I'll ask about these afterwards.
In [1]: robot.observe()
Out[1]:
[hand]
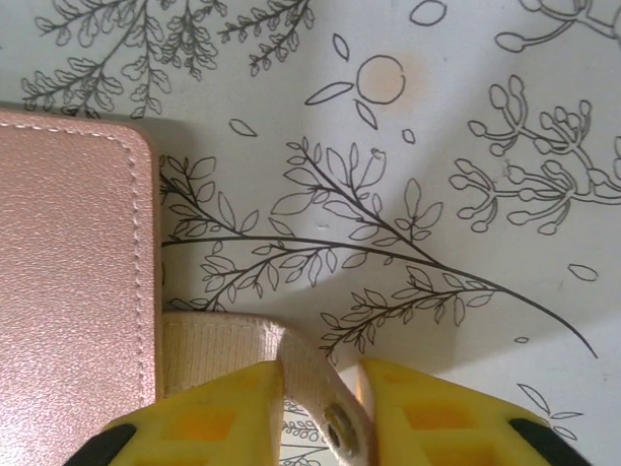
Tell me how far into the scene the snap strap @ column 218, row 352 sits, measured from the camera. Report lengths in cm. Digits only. 9.1
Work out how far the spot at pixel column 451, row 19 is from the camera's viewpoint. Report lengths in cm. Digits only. 7.0
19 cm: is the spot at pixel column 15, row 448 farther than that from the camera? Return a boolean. False
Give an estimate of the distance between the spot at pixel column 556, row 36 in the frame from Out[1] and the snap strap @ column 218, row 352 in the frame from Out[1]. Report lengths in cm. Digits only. 9.3
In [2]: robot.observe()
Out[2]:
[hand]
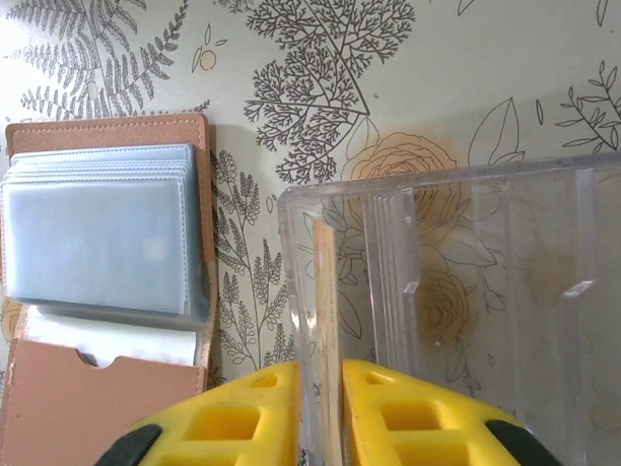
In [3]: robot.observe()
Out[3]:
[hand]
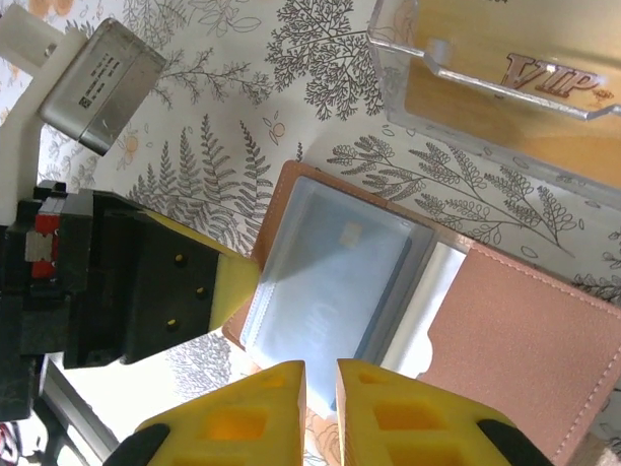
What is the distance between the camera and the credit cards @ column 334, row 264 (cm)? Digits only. 17.9
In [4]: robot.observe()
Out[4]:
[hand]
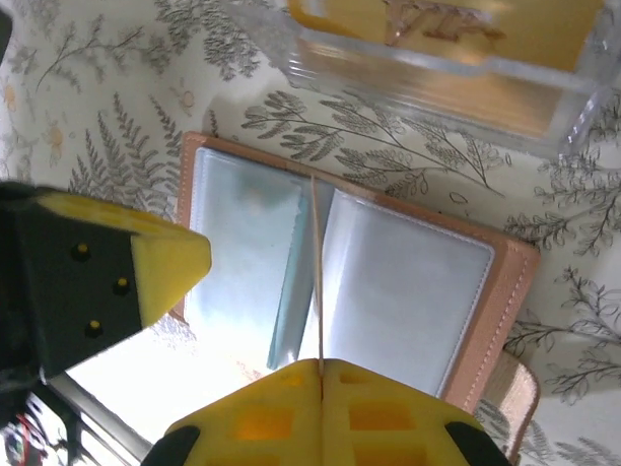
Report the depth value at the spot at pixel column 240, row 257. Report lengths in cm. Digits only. 18.0
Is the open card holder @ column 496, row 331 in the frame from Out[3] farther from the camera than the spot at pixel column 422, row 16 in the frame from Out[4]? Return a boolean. True
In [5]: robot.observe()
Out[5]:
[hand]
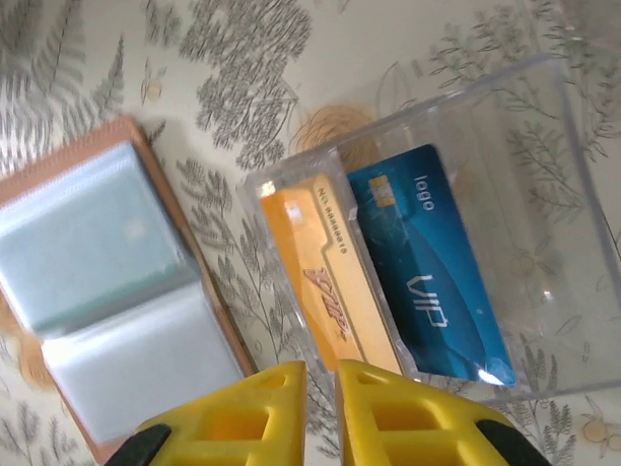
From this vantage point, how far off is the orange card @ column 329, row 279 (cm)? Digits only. 15.6
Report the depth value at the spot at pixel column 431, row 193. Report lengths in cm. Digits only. 12.7
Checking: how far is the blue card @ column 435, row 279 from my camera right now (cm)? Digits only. 13.8
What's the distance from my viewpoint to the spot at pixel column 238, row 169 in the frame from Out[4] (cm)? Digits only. 17.0
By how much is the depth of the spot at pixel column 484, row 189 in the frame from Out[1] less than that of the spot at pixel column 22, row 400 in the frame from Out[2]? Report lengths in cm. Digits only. 10.3
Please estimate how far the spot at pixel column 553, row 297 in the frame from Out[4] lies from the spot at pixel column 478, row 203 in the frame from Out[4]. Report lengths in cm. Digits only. 3.9
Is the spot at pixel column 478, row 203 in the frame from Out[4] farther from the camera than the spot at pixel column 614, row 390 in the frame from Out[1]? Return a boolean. True
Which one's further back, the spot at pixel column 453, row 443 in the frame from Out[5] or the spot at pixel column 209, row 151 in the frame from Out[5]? spot at pixel column 209, row 151 in the frame from Out[5]
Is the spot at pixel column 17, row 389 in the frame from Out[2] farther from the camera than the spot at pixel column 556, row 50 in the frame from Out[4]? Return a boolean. True
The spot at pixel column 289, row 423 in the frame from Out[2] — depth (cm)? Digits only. 6.7
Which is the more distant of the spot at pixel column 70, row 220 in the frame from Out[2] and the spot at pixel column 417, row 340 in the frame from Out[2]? spot at pixel column 70, row 220 in the frame from Out[2]
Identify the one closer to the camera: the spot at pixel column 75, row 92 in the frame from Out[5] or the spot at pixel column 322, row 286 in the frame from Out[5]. spot at pixel column 322, row 286 in the frame from Out[5]
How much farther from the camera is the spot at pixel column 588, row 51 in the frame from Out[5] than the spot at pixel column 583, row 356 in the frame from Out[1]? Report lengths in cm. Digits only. 6.9
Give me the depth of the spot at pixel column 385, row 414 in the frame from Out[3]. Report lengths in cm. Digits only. 7.1
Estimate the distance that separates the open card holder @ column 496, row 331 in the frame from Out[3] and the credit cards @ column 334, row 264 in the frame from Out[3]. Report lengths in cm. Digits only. 7.1
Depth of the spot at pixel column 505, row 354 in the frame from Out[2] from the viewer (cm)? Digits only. 13.2
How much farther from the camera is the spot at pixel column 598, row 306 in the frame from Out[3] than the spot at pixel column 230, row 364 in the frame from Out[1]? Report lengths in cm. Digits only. 3.8
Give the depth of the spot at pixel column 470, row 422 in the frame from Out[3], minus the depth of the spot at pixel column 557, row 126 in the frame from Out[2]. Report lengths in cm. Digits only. -5.8
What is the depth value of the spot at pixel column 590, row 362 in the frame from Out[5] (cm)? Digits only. 18.1
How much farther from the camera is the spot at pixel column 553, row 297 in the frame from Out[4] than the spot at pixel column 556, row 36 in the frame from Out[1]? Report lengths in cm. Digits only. 5.9
